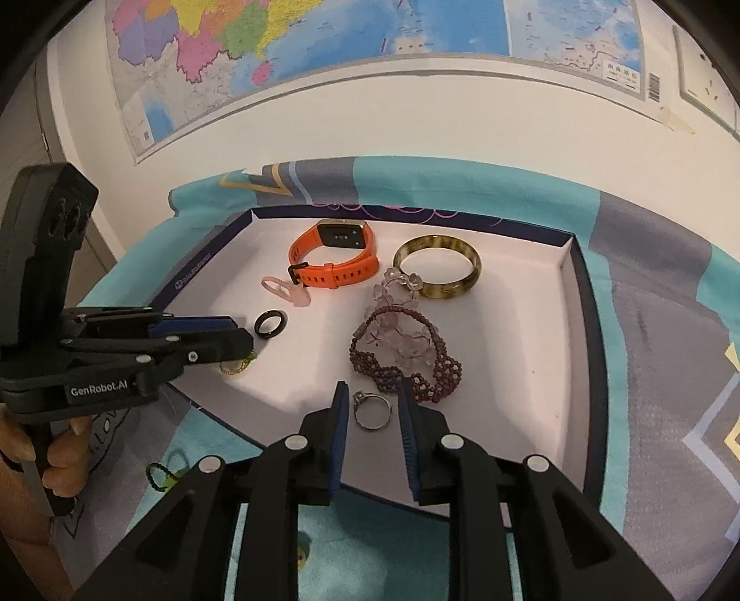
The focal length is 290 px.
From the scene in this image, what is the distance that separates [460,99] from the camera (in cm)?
19.4

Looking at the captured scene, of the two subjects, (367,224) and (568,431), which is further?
(367,224)

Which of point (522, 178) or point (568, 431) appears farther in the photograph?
point (522, 178)

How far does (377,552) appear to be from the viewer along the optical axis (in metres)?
0.090

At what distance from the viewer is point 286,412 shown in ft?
0.461

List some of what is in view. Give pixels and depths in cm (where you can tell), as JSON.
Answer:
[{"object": "silver ring", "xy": [372, 408]}, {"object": "black ring", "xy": [270, 323]}, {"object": "green bead", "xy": [164, 471], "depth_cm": 12.0}, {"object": "pink ring", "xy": [286, 291]}, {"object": "orange watch", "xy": [332, 258]}, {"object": "beaded bracelet", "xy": [407, 356]}]

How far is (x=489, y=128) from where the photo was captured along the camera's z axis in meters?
0.203

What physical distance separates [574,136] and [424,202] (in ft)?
0.560

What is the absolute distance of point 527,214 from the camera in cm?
22.6

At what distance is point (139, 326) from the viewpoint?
0.127 m

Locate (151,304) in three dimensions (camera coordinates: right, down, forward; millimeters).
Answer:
(-181, -13, 181)

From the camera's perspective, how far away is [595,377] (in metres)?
0.101

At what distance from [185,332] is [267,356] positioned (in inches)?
2.22

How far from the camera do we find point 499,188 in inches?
8.87

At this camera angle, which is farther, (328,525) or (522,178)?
(522,178)

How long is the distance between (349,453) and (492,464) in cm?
7.2

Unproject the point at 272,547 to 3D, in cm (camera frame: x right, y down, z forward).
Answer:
(-1.9, 4.4, 3.9)

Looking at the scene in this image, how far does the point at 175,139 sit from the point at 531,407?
62.7 centimetres
